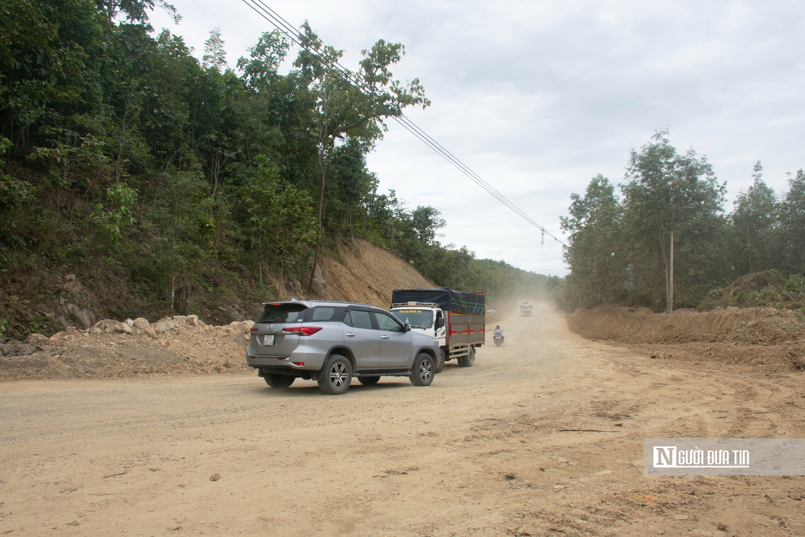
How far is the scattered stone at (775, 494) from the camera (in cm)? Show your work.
Edge pixels: (764, 494), (787, 494)
Real size ~ 19.2 cm
Size in pixels = 787 - 764 = 23 px
Focal length ~ 470 px
Distance = focal length * real size / size in pixels = 470 * 19.2 / 23 = 392.3 cm
